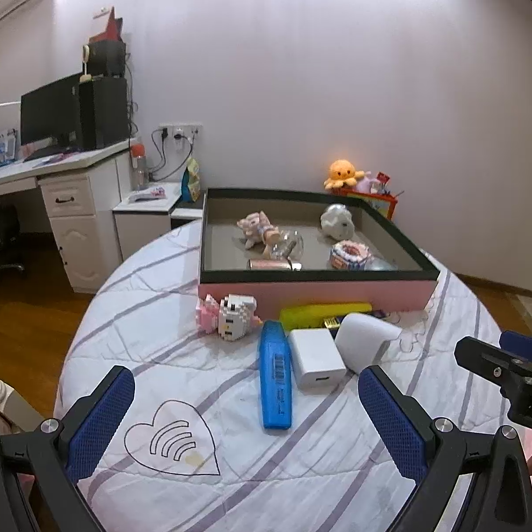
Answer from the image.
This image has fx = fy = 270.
check: width of the blue case near [276, 374] < 6 cm? Write 1 for yes and 0 for no. -> 1
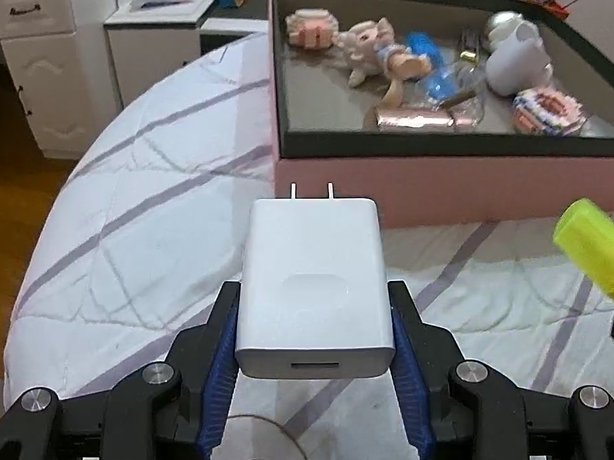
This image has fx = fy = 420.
check: width of the white charger near [313, 282] < 5 cm? Write 1 for yes and 0 for no. -> 1
